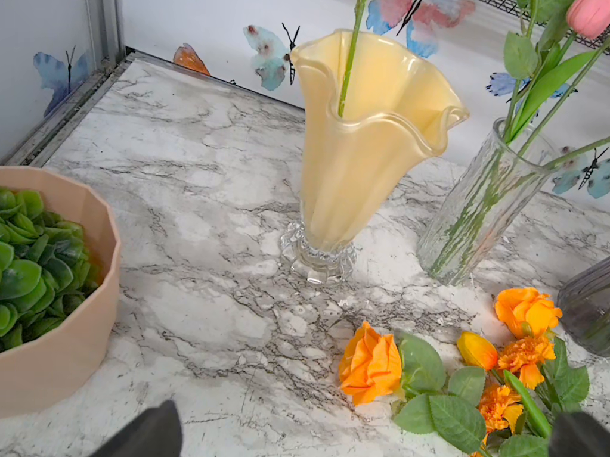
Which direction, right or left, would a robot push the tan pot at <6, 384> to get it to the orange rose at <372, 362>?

Right.

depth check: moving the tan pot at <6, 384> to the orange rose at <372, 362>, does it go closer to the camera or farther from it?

Farther.

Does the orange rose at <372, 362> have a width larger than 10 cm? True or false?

False.

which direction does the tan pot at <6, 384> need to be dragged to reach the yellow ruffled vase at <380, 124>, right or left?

Right.

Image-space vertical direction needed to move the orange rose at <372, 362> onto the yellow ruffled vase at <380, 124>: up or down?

Up.

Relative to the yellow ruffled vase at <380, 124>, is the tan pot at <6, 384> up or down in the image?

Down.

